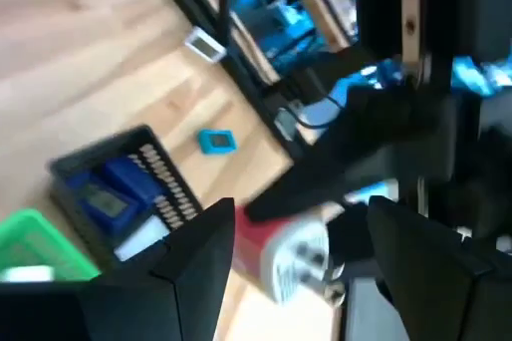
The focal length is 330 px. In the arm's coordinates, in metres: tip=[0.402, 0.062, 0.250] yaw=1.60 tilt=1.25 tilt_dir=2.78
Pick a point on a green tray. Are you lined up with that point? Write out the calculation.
Green tray: at (23, 242)
Going straight down, the gripper lands at: (277, 228)
Offset right in the image ≈ -0.035 m
Offset up in the image ≈ 0.053 m, after correcting for the viewing angle (in raw pixels, the point is below the landing spot)
Image right, in the arm's axes = (cos(yaw), sin(yaw)) = (cos(1.60), sin(1.60)) = (-0.029, 1.000)
Image up, in the arm's axes = (-sin(yaw), cos(yaw)) = (-1.000, -0.029)
Move = offset right × image right + offset up × image up = -0.035 × (-0.029, 1.000) + 0.053 × (-1.000, -0.029) = (-0.052, -0.037) m
Target = tip + move = (0.402, 0.062) + (-0.052, -0.037) = (0.350, 0.025) m
Length of the move = √((-0.052)² + (-0.037)²) = 0.064 m
Lined up (within 0.02 m)? 0.064 ≥ 0.02, so no
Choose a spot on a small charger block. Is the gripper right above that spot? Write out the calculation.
Small charger block: at (217, 143)
Going straight down, the gripper lands at: (277, 228)
Offset right in the image ≈ 0.128 m, after correcting for the viewing angle (in raw pixels, the point is left of the landing spot)
Offset up in the image ≈ 0.283 m
Image right, in the arm's axes = (cos(yaw), sin(yaw)) = (cos(1.60), sin(1.60)) = (-0.029, 1.000)
Image up, in the arm's axes = (-sin(yaw), cos(yaw)) = (-1.000, -0.029)
Move = offset right × image right + offset up × image up = 0.128 × (-0.029, 1.000) + 0.283 × (-1.000, -0.029) = (-0.287, 0.120) m
Target = tip + move = (0.402, 0.062) + (-0.287, 0.120) = (0.115, 0.182) m
Length of the move = √((-0.287)² + 0.120²) = 0.311 m
Lined up (within 0.02 m)? 0.311 ≥ 0.02, so no
